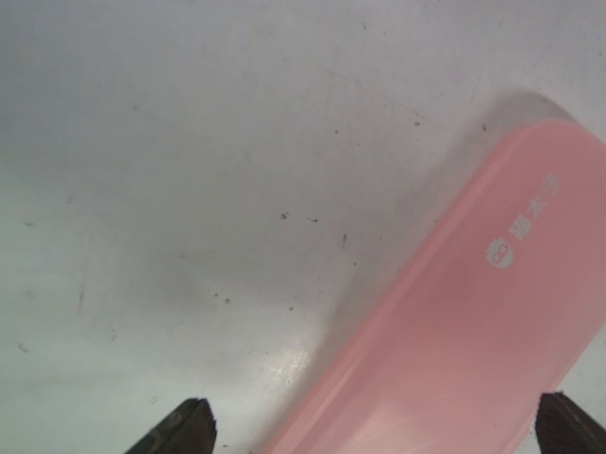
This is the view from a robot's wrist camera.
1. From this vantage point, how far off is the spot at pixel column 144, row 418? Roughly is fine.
140 mm
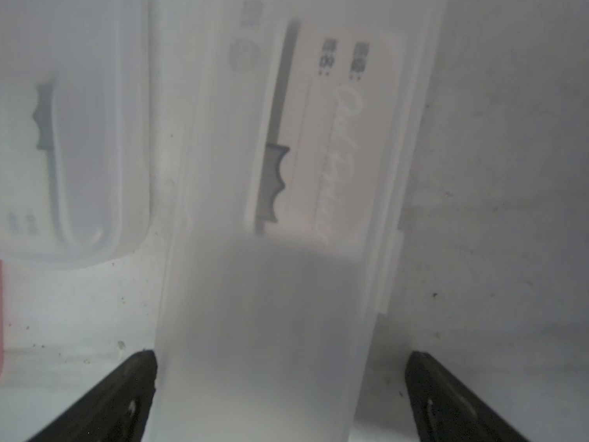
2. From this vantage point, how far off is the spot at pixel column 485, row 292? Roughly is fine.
93 mm
